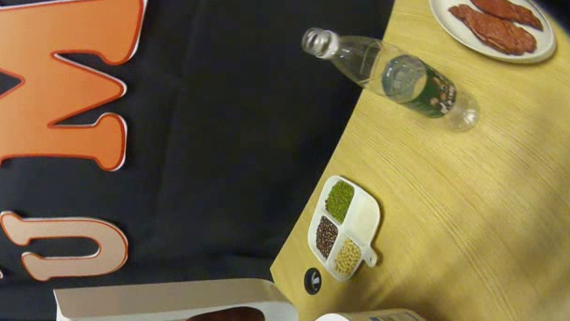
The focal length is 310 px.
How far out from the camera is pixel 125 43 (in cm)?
38.0

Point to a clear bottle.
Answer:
[391, 74]

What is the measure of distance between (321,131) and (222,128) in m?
0.195

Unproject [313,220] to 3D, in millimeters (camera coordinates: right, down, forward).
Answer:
(60, 135, 602)

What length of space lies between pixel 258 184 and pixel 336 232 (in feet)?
0.644

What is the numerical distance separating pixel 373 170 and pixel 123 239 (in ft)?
1.785

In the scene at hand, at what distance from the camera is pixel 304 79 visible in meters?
0.520

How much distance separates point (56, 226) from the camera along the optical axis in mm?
485

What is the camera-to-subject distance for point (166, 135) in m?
0.486

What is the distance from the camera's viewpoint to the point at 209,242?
26.22 inches

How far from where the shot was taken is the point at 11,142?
36.3 centimetres

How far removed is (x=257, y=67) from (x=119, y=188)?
0.355 meters

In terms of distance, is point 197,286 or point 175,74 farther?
point 175,74

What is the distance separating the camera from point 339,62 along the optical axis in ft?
0.853

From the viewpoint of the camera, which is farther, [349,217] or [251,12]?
[349,217]

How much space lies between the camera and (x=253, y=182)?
0.612m

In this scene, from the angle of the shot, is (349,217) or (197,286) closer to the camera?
(197,286)

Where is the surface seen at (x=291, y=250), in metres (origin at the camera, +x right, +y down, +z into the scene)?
(0.020, 0.243, 0.698)
